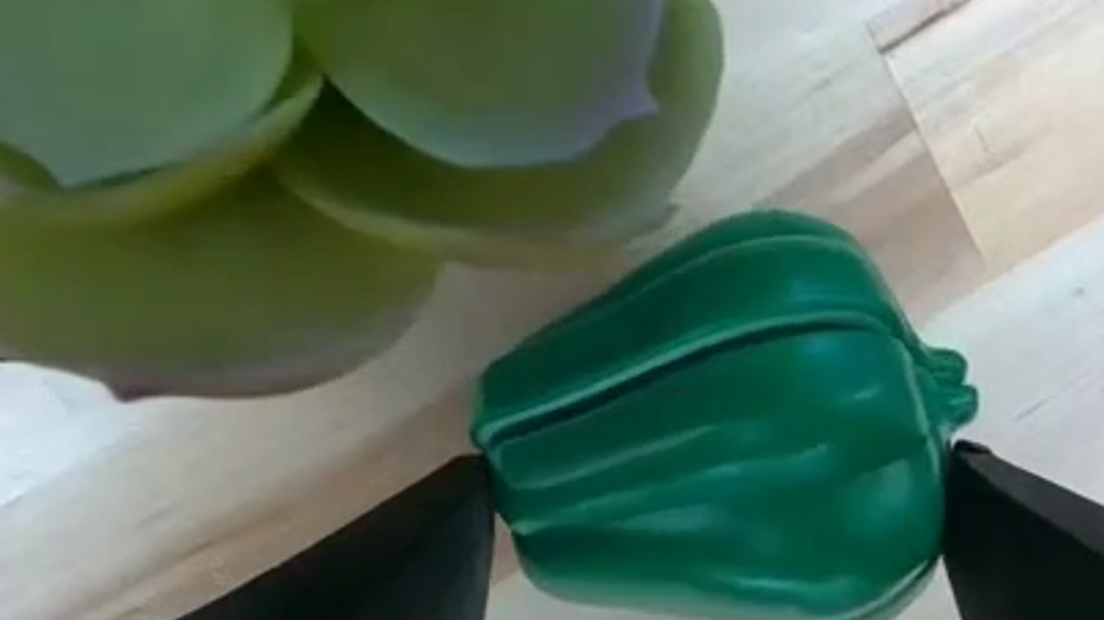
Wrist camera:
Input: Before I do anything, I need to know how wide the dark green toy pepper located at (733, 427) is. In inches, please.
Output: approximately 2.1 in
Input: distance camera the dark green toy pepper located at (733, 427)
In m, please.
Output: approximately 0.090 m
